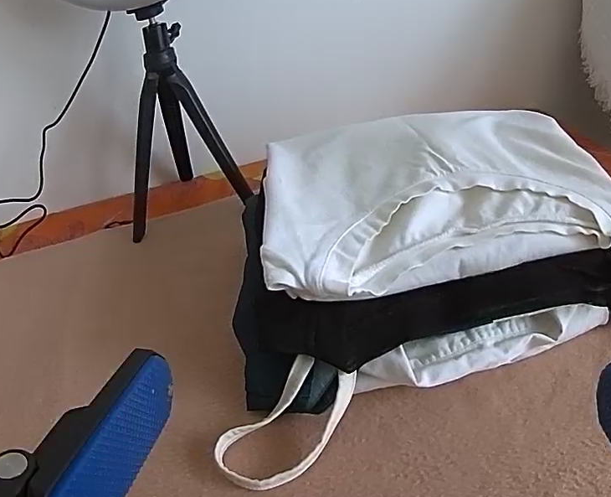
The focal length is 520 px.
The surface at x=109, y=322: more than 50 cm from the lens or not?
No.
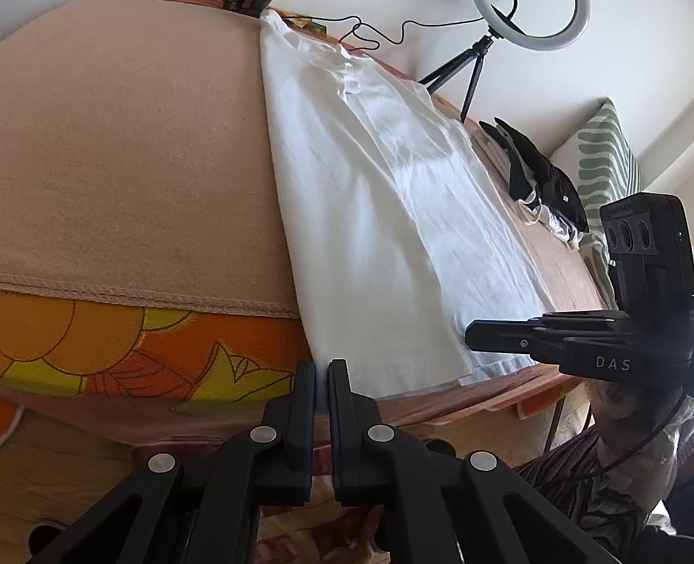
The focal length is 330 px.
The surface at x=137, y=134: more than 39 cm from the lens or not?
No.
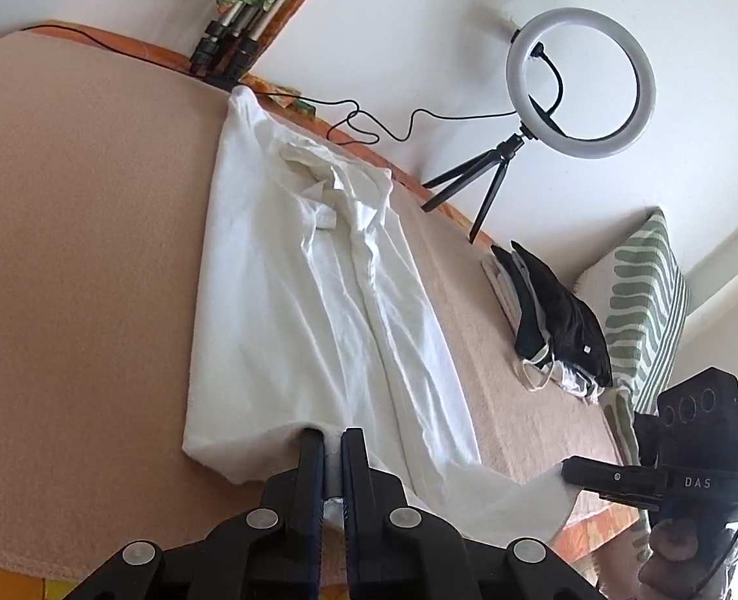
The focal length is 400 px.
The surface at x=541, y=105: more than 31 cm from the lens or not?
Yes.
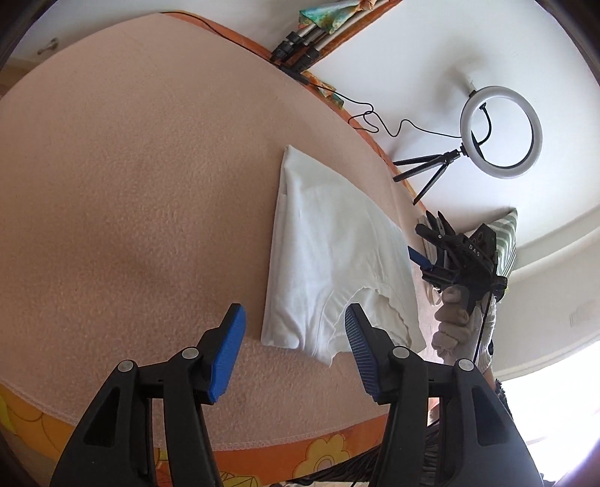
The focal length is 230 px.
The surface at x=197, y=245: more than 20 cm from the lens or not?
No.
